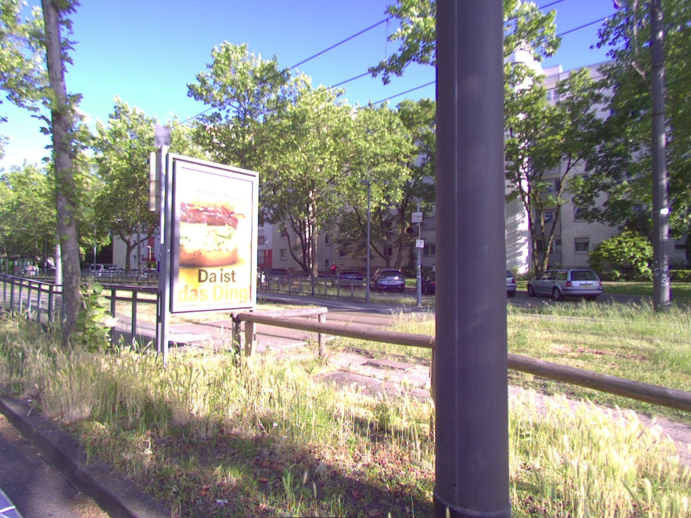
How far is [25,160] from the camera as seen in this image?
4545 centimetres

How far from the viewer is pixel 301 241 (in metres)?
44.4

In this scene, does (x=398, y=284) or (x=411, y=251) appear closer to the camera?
(x=398, y=284)

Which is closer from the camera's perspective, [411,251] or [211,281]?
[211,281]

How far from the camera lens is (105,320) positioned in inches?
207

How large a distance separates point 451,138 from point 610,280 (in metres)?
37.4

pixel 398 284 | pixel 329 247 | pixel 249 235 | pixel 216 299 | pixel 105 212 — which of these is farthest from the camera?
pixel 329 247

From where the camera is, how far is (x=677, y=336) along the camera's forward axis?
6618mm

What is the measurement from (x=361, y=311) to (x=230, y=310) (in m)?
8.76

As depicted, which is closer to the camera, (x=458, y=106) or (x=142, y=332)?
(x=458, y=106)

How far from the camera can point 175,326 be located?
390 inches

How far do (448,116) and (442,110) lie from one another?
108mm

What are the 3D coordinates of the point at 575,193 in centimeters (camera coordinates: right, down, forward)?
(1732, -482, 3414)

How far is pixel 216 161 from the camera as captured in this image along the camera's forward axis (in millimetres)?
5707

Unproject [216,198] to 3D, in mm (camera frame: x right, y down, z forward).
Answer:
(-1748, -791, 5710)

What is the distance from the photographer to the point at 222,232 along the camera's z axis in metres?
5.70

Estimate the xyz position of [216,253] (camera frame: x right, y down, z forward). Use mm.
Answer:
(-1737, -69, 5658)

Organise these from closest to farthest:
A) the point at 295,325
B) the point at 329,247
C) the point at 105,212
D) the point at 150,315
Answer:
1. the point at 295,325
2. the point at 150,315
3. the point at 105,212
4. the point at 329,247

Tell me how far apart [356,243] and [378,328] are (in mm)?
32170

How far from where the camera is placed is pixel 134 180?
3265 centimetres

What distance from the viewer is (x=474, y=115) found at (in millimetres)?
1976

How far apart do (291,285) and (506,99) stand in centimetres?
1772

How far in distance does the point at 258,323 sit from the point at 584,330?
23.8 feet
